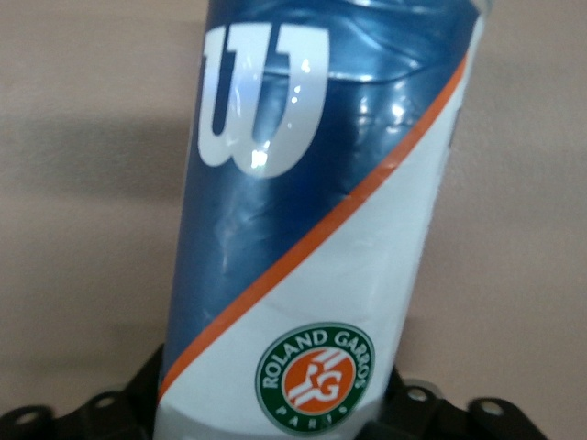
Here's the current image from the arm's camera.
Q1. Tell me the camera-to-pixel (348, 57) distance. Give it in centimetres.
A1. 6.9 centimetres

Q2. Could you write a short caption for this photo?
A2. A Roland Garros tennis can up close.

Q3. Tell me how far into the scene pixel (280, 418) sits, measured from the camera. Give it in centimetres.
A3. 8.5 centimetres

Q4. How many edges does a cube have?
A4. Twelve edges

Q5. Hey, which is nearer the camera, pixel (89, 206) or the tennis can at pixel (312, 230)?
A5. the tennis can at pixel (312, 230)

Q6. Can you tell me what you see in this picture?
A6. I see a blue and white Wilson can with an orange stripe and a Roland Garros logo, in front of a plain beige surface, with black gripper parts at the bottom.

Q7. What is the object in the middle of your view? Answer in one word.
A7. Can

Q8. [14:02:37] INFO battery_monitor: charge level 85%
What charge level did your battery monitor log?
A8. The battery monitor logged a charge level of 85%.

